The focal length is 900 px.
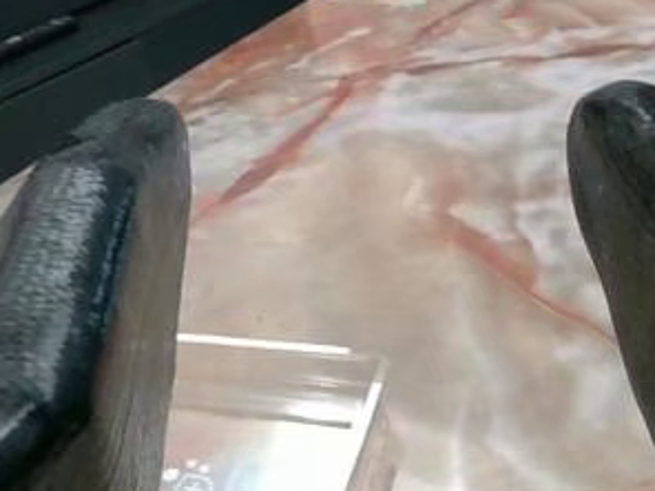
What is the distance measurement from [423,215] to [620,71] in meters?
0.150

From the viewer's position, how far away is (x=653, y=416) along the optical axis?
0.087 m

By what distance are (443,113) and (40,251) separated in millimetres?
385

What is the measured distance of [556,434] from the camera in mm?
247

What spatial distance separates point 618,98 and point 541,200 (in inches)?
10.49

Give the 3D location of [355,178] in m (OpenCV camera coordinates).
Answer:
(0.012, -0.030, 0.393)

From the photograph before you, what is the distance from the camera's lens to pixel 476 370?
0.895 ft

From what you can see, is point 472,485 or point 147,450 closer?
point 147,450

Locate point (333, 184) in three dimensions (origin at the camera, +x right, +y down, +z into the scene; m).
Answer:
(0.002, -0.027, 0.393)

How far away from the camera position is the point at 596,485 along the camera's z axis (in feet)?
0.757

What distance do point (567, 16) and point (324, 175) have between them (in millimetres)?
209

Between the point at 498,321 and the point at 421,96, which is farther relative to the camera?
the point at 421,96

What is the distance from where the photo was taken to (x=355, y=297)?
31.6cm

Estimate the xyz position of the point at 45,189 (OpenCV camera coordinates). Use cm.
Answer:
(-2.2, -0.4, 6.8)

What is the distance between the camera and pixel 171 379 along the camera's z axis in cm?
8.8

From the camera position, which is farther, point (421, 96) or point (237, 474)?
point (421, 96)

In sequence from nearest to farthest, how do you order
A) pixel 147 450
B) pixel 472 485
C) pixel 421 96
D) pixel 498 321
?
pixel 147 450 < pixel 472 485 < pixel 498 321 < pixel 421 96

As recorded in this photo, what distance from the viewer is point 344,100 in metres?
0.474

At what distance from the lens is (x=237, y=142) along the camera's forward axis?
45.2cm

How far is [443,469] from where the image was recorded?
24.3 cm

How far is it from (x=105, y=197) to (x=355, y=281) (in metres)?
0.259

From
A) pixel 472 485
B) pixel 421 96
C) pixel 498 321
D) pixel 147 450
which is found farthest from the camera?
pixel 421 96

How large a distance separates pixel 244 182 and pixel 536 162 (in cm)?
13.1
